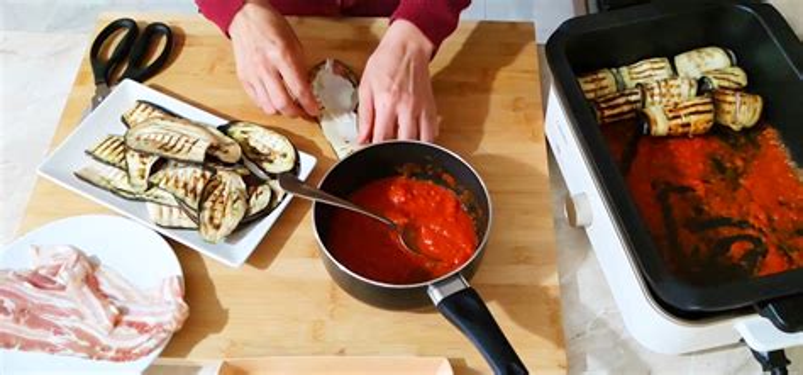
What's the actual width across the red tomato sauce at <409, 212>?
0.5 feet.
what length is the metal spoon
0.6 feet.
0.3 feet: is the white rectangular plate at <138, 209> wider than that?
Yes.
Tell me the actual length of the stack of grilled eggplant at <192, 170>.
0.7 feet.
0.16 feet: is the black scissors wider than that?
Yes.
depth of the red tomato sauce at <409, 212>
4.1 feet.
